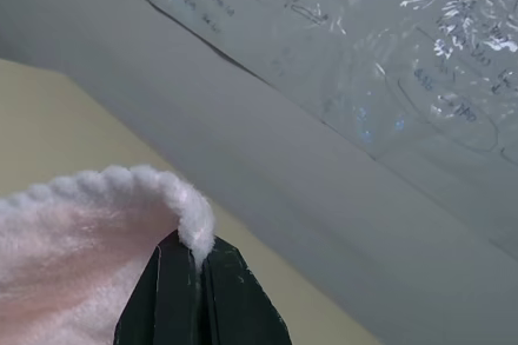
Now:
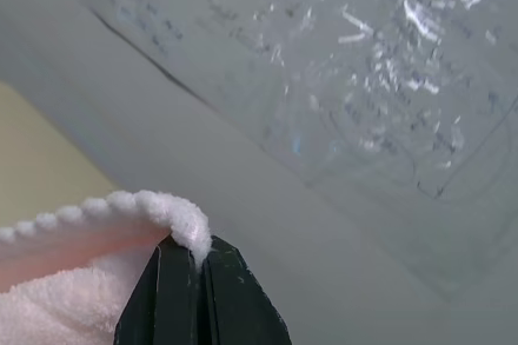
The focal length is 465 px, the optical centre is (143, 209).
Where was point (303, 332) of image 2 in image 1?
[373, 314]
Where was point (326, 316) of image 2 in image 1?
[399, 296]
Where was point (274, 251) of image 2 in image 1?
[340, 230]
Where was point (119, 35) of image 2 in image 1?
[169, 16]
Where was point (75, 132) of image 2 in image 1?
[129, 117]
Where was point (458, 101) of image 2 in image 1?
out of view
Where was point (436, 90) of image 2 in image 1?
[516, 47]
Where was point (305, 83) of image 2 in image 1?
[368, 50]
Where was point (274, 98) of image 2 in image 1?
[335, 69]
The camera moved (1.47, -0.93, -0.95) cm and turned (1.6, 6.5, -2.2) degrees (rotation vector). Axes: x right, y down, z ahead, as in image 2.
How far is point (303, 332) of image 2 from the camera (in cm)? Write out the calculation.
Same point in image 1: (373, 314)
Lens distortion: small
With the camera's turn undone = (373, 314) rotated by (-1.6, -6.5, 2.2) degrees = (308, 330)
Shift in x = 308 - 303 = 5 px, too small to triangulate
Estimated depth: about 129.4 cm
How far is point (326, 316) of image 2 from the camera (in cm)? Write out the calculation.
Same point in image 1: (399, 296)
Lens distortion: small
With the camera's turn undone = (399, 296) rotated by (-1.6, -6.5, 2.2) degrees = (332, 313)
Shift in x = 332 - 326 = 6 px, too small to triangulate
Estimated depth: about 127.1 cm
